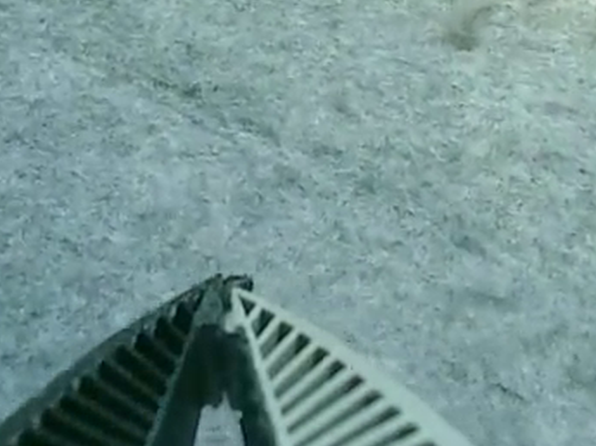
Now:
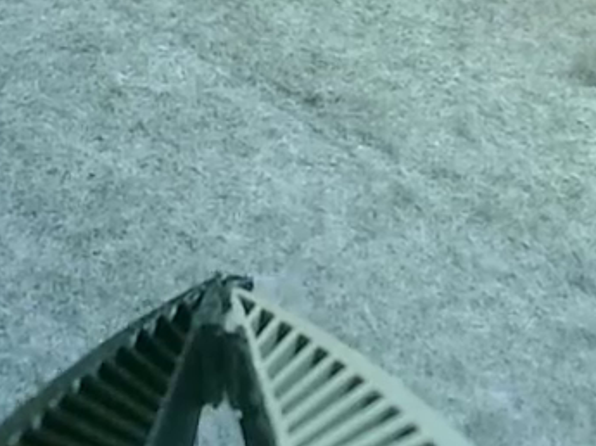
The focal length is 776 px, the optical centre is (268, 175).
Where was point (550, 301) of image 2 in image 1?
[436, 265]
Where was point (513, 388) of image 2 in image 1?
[406, 354]
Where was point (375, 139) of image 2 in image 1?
[255, 124]
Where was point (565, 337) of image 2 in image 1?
[453, 299]
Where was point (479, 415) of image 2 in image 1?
hidden
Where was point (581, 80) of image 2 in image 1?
[454, 45]
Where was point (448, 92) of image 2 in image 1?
[325, 70]
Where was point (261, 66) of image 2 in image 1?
[136, 63]
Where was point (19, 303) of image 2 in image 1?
out of view
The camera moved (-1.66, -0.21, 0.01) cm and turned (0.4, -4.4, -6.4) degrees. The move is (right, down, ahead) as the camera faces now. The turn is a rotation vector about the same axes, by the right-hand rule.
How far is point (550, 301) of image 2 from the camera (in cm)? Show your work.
In image 1: (436, 265)
Lens distortion: small
With the camera's turn undone = (436, 265) rotated by (-0.4, 4.4, 6.4) degrees = (488, 294)
Disparity in x = 488 − 550 = -62 px
Pixels from centre = 488 − 268 = 220 px
Depth = (focal length × move right − pixels from centre × move ahead) ÷ disparity = (776 × (-1.66) − 220 × 0.01) ÷ (-62) = (-1288.16 − 2.2) ÷ (-62) = -1290.36 ÷ (-62) = 20.8 cm
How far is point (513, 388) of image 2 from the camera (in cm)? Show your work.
In image 1: (406, 354)
Lens distortion: small
With the camera's turn undone = (406, 354) rotated by (-0.4, 4.4, 6.4) degrees = (447, 380)
Disparity in x = 447 − 513 = -66 px
Pixels from centre = 447 − 268 = 179 px
Depth = (focal length × move right − pixels from centre × move ahead) ÷ disparity = (776 × (-1.66) − 179 × 0.01) ÷ (-66) = (-1288.16 − 1.79) ÷ (-66) = -1289.95 ÷ (-66) = 19.5 cm
